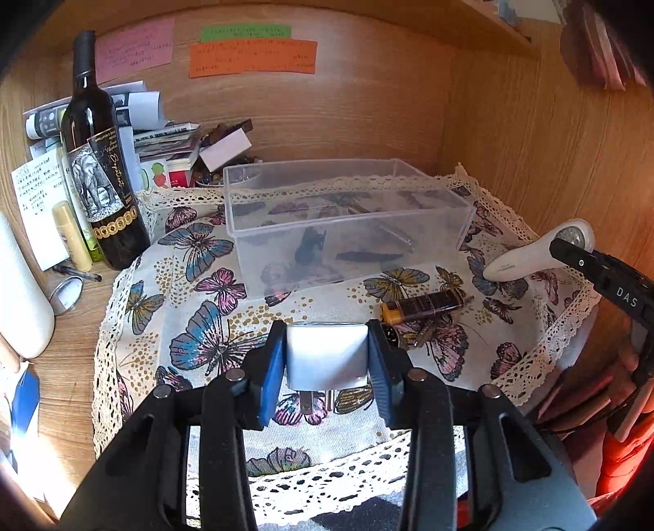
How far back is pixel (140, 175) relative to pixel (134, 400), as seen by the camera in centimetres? 11.4
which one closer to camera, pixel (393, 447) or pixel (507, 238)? pixel (393, 447)
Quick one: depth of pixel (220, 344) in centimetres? 17.5
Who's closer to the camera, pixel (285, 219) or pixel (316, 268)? pixel (316, 268)
